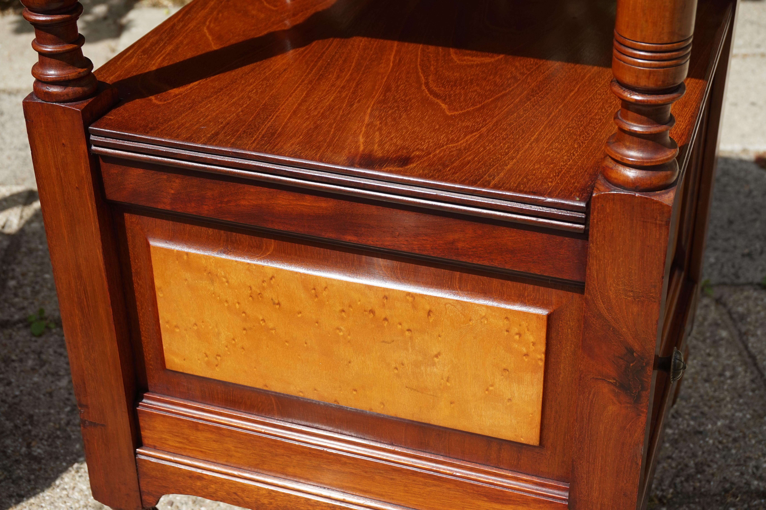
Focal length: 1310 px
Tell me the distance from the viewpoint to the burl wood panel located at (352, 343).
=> 0.769 metres
